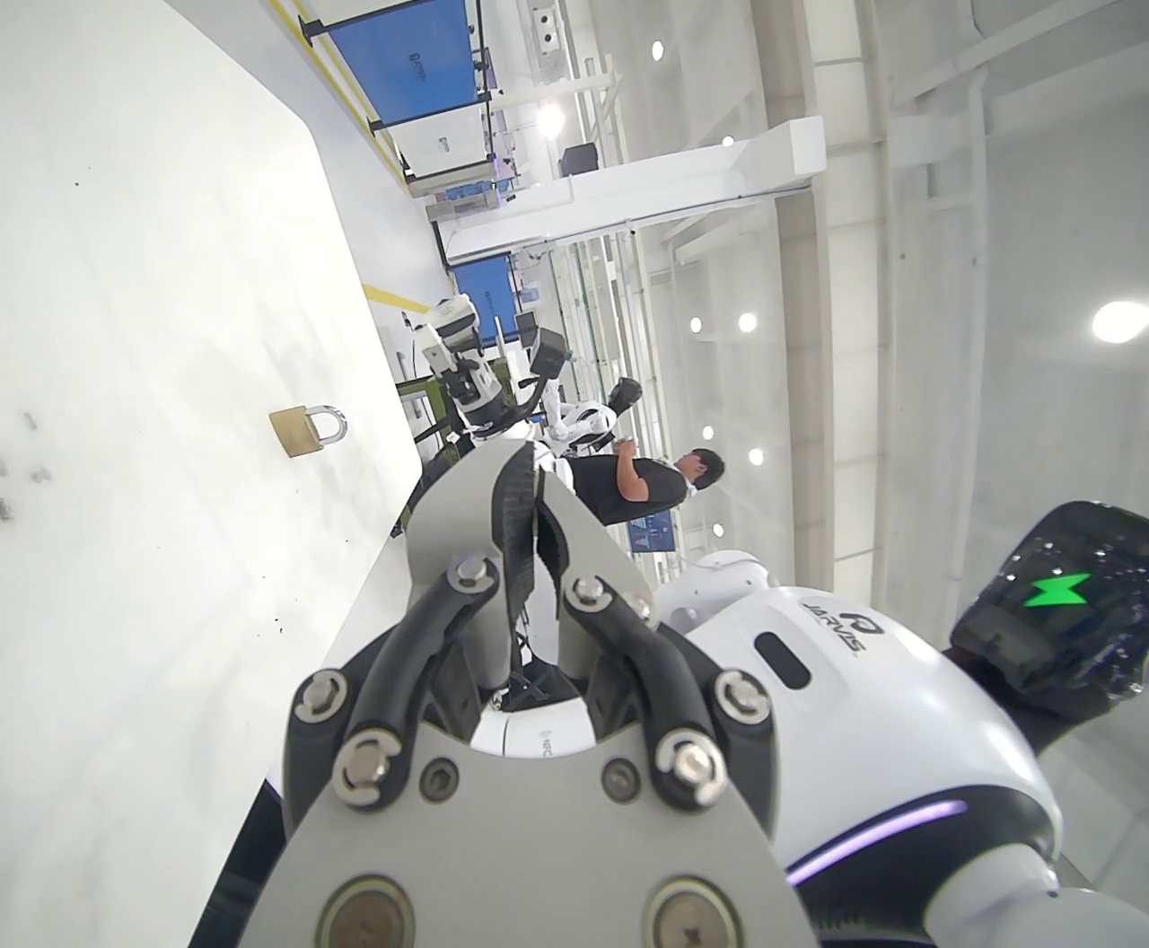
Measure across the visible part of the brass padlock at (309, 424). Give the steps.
Physical span ≈ 4.2 cm
Edge pixels: (304, 406), (316, 450)
Span in pixels = √((316 − 304)² + (450 − 406)²) = 46 px
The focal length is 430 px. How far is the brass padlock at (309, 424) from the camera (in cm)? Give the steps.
Distance from the camera = focal length × physical span / span in pixels = 430 × 4.2 / 46 = 39.3 cm
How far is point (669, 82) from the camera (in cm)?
441.6
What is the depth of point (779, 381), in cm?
422.0
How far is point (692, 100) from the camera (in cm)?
413.2
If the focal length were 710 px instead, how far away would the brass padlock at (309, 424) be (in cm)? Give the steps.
Distance from the camera = focal length × physical span / span in pixels = 710 × 4.2 / 46 = 64.8 cm
